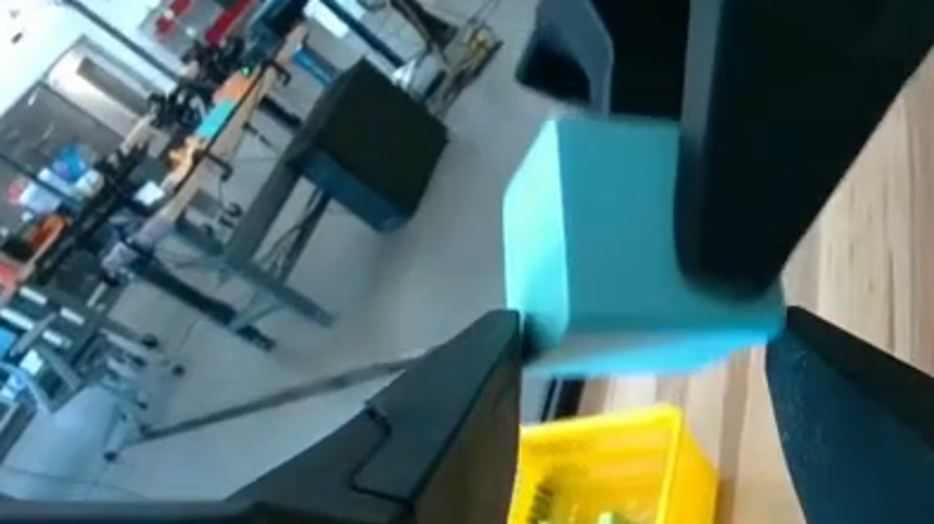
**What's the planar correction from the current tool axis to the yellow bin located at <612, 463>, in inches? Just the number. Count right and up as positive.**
(0.3, -9.8)

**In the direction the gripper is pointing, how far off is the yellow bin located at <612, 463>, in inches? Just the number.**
11.6

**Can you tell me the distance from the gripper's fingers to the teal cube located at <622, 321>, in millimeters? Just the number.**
18

